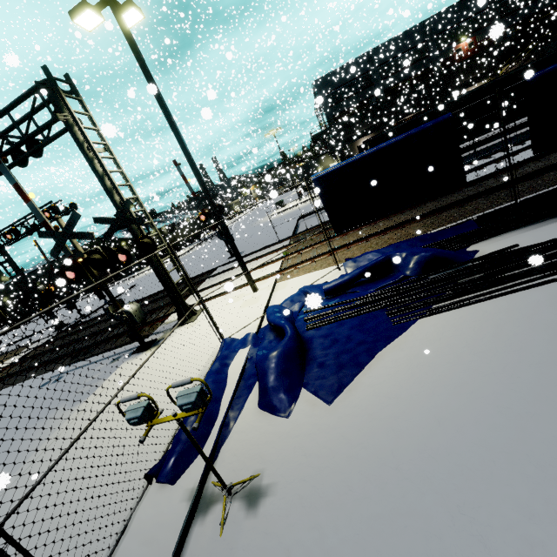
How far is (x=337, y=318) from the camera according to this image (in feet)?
21.2

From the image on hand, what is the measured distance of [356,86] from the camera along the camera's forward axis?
4234cm

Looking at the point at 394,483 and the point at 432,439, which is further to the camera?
the point at 432,439

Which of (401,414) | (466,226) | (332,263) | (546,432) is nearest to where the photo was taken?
(546,432)

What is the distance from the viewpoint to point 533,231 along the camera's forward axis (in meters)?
6.52

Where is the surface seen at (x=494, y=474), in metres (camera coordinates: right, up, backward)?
(2.12, -1.93, -2.73)

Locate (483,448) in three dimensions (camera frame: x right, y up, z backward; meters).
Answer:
(2.18, -1.81, -2.97)

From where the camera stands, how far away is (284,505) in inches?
130

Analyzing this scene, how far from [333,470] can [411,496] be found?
894mm

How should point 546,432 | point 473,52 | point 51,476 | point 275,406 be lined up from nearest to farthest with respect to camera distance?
point 546,432, point 275,406, point 51,476, point 473,52

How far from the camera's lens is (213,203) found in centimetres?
962

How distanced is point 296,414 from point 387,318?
8.89ft

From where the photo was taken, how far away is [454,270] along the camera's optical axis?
613 centimetres

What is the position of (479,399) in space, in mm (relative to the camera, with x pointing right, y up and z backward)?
(2500, -1506, -3455)

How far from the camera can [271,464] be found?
3869 mm

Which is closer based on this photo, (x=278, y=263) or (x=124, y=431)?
(x=124, y=431)

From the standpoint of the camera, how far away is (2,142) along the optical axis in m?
9.90

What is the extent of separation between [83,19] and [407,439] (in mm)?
12831

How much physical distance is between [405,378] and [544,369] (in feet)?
5.35

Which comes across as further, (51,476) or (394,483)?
(51,476)

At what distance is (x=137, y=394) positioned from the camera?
320cm

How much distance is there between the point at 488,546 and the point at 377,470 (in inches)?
42.8

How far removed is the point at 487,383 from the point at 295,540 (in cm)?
297
